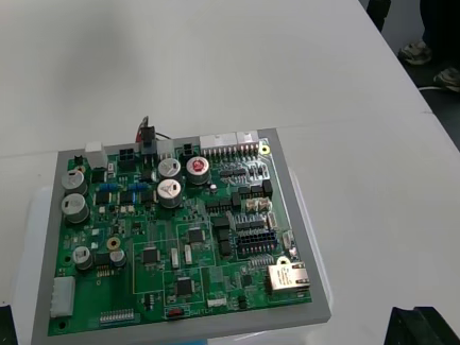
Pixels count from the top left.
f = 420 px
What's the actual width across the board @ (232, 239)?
Something like 6.7 inches.
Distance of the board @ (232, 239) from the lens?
It's 12.0 inches away.
